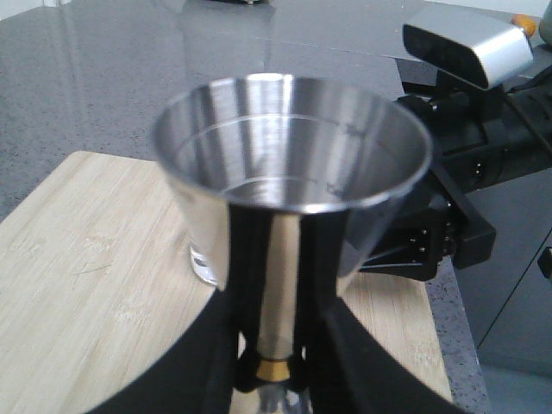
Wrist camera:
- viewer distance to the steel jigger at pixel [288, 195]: 0.100 m
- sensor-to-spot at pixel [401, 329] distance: 0.243 m
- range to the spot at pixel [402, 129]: 0.083 m
